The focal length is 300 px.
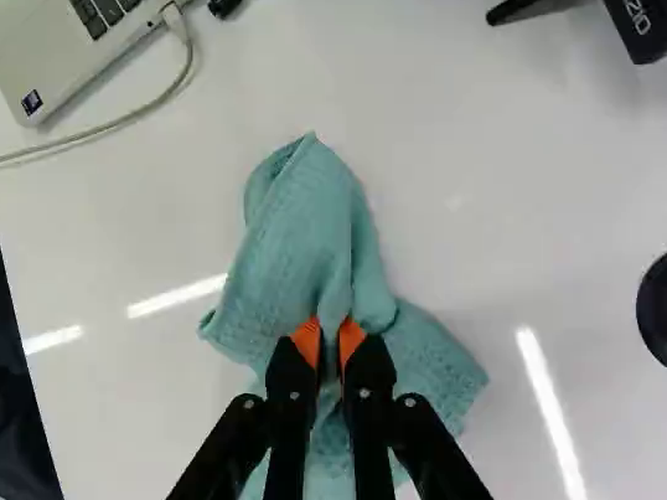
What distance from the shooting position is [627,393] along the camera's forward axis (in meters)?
0.18

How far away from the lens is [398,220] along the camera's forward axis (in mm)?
215

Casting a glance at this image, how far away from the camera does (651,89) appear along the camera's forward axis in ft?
0.69

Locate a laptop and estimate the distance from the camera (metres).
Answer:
[68,21], 0.251 metres

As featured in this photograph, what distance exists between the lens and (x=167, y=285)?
0.730 ft

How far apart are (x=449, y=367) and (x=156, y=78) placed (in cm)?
31.1

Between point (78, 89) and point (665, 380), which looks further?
point (78, 89)

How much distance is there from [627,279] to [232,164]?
286mm

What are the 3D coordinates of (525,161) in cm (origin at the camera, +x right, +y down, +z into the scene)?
(13.1, -6.0, 21.1)

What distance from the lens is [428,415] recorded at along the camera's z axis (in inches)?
4.46

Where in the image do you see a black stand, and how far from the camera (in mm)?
(631, 3), 165 mm

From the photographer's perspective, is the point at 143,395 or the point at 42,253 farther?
the point at 42,253

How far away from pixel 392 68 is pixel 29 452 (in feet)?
2.44

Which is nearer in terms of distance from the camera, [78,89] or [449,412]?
[449,412]

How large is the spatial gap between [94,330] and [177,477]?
0.13 m

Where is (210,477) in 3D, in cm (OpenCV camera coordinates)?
(-4.0, 7.3, 8.8)

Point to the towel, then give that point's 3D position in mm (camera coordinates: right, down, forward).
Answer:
(311, 231), at (-13, -11, 184)

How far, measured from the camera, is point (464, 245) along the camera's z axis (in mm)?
208

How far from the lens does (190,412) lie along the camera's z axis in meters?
0.21

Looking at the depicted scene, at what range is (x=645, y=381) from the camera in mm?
184
